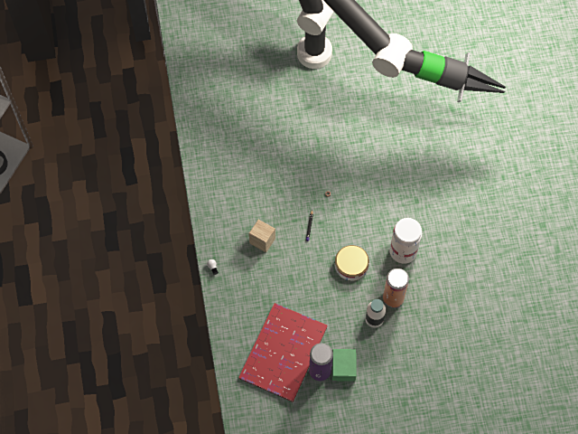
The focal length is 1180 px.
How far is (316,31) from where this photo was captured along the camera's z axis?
9.962 feet

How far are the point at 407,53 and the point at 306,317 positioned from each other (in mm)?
685

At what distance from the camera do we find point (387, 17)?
3270 millimetres

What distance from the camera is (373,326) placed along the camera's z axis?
2886mm

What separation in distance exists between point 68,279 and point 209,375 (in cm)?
58.1

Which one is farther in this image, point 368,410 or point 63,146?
point 63,146

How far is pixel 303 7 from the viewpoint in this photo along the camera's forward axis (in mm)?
2995

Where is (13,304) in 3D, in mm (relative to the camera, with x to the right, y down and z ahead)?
(-905, 286, 3871)

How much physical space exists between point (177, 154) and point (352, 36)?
3.488 ft

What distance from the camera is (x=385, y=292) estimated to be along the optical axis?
2866 millimetres

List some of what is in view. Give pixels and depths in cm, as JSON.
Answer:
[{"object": "can", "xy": [321, 362], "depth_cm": 271.5}, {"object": "block", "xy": [262, 236], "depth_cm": 292.2}]

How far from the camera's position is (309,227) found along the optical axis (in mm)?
2995

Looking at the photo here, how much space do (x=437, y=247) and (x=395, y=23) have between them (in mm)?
679

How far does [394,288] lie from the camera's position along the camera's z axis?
279.8 centimetres

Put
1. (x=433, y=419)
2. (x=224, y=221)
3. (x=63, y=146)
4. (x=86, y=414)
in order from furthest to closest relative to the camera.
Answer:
1. (x=63, y=146)
2. (x=86, y=414)
3. (x=224, y=221)
4. (x=433, y=419)

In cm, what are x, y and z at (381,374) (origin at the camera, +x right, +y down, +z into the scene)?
(22.3, 37.9, 284.1)

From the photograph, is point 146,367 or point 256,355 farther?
point 146,367

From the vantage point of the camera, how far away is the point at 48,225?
13.087ft
